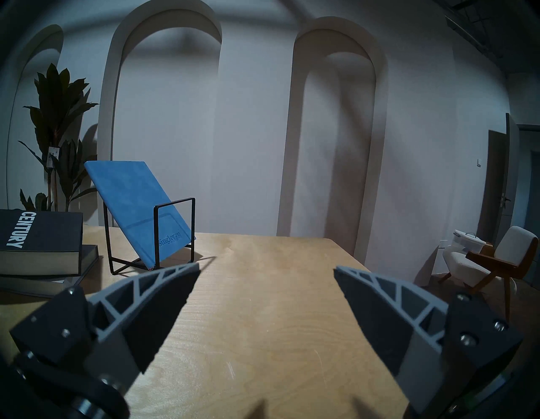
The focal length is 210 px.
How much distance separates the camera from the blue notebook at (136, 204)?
14.1 inches.
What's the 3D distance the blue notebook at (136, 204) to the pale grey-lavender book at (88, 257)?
Estimated: 5.7 inches.
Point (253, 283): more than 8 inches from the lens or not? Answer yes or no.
yes
